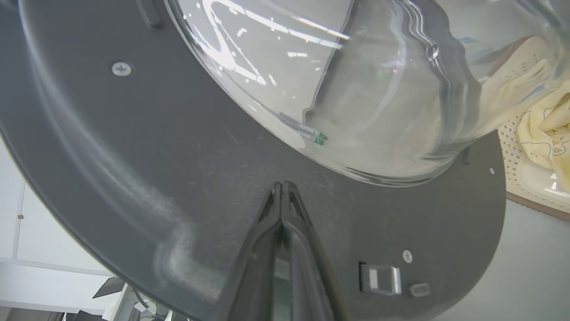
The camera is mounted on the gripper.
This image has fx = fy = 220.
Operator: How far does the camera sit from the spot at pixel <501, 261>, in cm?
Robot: 39.1 cm
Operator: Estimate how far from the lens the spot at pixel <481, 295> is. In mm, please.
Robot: 396 mm
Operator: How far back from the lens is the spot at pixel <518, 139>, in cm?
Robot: 33.4 cm
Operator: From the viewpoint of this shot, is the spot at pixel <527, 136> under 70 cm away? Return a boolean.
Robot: true
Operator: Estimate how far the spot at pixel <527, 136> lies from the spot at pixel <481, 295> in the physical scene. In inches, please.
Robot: 11.8 in
